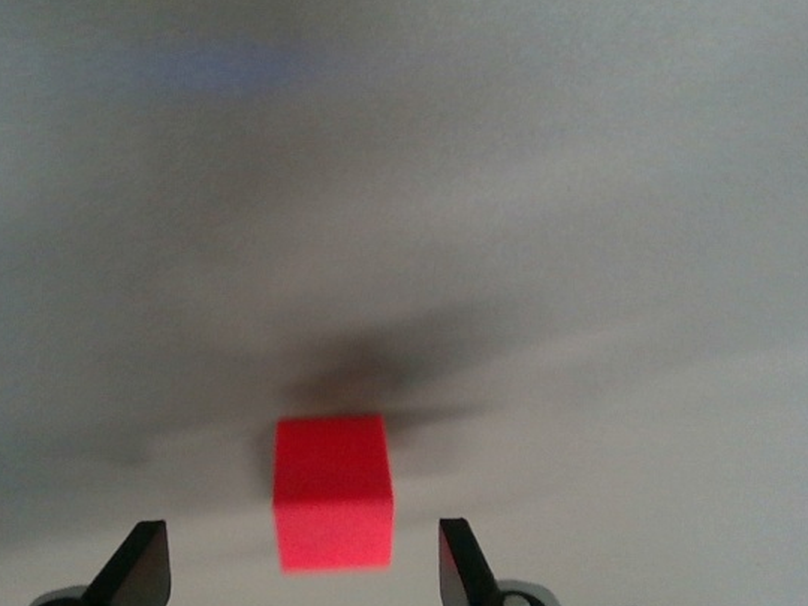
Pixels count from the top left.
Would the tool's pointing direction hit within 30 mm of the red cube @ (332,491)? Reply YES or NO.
YES.
